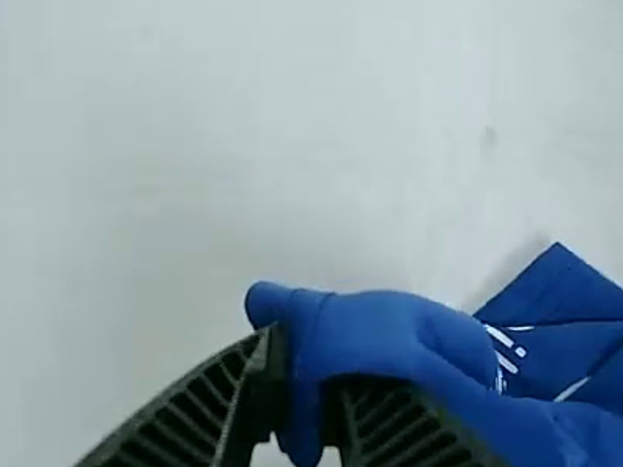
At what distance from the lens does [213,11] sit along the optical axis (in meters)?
0.347

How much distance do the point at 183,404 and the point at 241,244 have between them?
0.650 ft

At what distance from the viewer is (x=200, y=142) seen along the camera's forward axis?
33.1 cm

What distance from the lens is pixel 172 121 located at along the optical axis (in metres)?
0.340

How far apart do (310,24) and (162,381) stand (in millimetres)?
171

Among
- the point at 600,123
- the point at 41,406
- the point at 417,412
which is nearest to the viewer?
the point at 417,412

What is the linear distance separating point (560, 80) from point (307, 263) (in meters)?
0.122

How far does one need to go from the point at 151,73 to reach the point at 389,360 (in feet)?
0.889

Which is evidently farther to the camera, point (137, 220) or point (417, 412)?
point (137, 220)

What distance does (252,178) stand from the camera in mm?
314

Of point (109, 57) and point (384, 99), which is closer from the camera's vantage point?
point (384, 99)

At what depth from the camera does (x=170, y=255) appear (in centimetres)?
32.1

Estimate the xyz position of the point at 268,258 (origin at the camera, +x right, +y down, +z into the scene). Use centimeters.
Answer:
(-1.8, 1.1, 30.1)

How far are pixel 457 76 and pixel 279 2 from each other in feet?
0.317

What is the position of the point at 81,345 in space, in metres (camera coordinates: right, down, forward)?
(-0.106, 0.051, 0.329)

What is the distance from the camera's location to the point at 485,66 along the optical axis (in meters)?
0.284

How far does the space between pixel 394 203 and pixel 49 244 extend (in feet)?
0.574

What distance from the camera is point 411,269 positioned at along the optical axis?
27.5 cm

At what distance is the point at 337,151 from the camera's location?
0.987 feet

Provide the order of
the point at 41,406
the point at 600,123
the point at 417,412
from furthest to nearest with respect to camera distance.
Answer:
the point at 41,406, the point at 600,123, the point at 417,412

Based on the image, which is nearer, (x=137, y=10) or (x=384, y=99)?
(x=384, y=99)

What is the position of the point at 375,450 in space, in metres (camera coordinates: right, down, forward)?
(0.009, 0.031, 0.101)

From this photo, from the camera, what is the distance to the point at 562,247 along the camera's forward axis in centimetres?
25.1
